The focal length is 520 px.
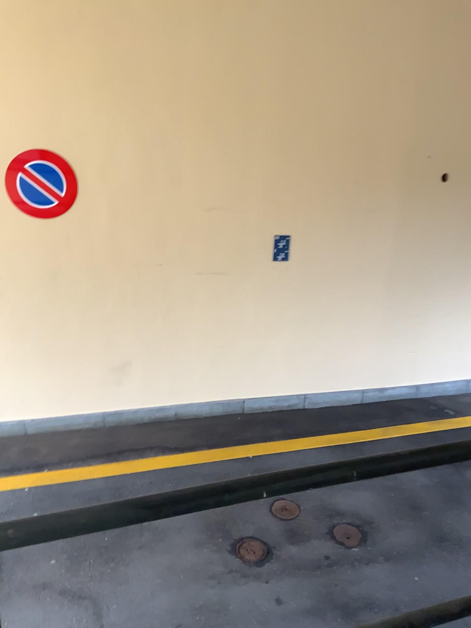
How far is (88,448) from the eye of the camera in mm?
4191

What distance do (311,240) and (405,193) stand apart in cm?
93

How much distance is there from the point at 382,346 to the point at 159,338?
6.96ft

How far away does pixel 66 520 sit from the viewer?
2.76ft

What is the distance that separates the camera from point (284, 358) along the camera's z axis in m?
4.78

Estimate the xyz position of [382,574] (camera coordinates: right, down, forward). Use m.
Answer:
(0.88, 1.59, 3.09)

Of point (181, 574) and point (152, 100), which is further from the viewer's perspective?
point (152, 100)

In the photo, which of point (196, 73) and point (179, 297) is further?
point (179, 297)

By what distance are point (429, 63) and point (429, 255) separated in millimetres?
1621

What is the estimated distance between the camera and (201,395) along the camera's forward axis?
4664 millimetres

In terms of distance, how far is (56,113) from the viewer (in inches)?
145

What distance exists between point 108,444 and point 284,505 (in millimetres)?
1555

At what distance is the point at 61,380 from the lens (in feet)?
14.1

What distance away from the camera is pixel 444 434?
1091 mm

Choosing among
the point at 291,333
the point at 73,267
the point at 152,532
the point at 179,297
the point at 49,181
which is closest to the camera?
the point at 152,532

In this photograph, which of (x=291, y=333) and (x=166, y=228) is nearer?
(x=166, y=228)

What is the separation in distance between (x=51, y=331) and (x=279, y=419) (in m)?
2.15

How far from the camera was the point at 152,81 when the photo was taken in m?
3.77

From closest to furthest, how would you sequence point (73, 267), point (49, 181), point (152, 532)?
point (152, 532), point (49, 181), point (73, 267)

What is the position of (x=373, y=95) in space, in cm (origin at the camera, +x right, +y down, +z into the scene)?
(112, -172, 422)

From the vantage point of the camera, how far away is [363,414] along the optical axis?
4.85 m

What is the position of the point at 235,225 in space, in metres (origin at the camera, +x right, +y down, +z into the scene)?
(0.01, -0.67, 4.28)

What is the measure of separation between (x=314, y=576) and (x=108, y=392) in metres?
2.25
